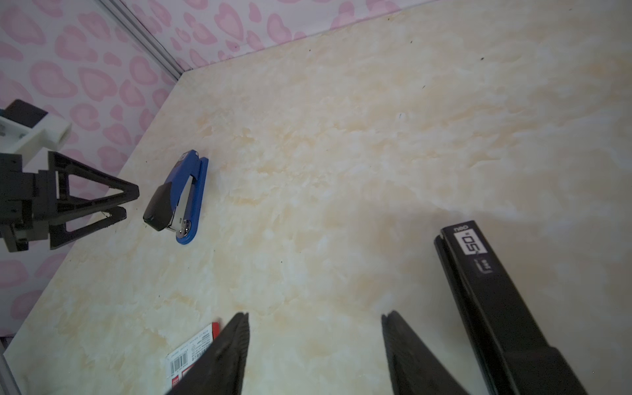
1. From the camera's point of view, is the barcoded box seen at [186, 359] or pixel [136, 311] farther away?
My answer is pixel [136, 311].
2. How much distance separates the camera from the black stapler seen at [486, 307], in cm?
Close to 13.7 cm.
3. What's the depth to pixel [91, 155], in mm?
Roughly 566 mm.
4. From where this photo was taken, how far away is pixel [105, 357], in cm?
Estimated at 31.2 cm.
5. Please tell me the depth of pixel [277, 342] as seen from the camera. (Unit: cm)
Depth: 22.5 cm.
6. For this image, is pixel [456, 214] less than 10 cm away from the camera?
No
